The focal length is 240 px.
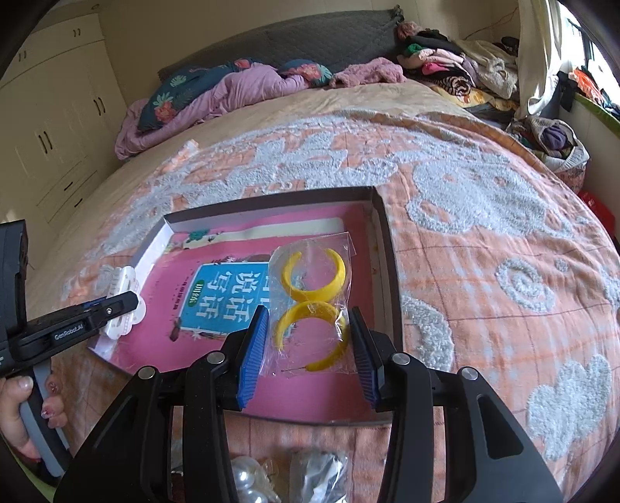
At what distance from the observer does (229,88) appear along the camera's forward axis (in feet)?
3.56

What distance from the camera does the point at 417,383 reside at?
6.1cm

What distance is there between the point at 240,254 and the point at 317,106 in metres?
0.74

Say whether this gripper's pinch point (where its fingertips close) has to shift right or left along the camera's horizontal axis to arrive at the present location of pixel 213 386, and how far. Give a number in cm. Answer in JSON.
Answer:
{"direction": "left", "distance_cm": 3.1}

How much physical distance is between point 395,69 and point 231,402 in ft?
4.74

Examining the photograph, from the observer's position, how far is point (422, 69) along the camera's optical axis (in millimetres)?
1011

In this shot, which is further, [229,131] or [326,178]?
[229,131]

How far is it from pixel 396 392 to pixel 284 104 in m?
1.17

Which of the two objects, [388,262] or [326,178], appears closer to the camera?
[388,262]

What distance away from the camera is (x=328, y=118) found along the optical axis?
22.79 inches

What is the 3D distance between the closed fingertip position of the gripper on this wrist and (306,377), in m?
0.06

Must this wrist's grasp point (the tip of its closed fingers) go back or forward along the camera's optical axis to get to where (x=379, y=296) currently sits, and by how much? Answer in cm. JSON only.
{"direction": "forward", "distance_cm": 5.9}

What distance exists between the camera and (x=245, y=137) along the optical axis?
620mm

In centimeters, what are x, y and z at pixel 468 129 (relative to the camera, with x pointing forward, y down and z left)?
(41.5, -30.0, -38.3)

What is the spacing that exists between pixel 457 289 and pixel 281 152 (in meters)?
0.42

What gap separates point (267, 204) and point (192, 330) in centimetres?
16.9

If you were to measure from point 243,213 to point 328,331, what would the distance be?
225 millimetres

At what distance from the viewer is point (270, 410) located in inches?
5.63

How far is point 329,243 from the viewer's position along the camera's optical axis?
145mm

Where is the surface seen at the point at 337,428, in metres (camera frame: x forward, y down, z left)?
(0.130, 0.120, -0.020)

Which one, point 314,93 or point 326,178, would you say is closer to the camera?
point 326,178

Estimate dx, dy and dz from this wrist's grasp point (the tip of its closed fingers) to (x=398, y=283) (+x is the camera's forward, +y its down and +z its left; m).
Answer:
(0.026, -0.016, -0.061)

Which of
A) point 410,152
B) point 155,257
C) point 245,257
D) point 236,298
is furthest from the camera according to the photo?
point 410,152

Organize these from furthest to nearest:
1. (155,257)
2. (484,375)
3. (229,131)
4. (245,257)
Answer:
(229,131) > (155,257) > (245,257) > (484,375)

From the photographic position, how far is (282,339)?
0.11m

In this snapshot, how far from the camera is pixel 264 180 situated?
38.7cm

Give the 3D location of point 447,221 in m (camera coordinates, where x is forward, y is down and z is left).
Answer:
(0.235, -0.037, -0.157)
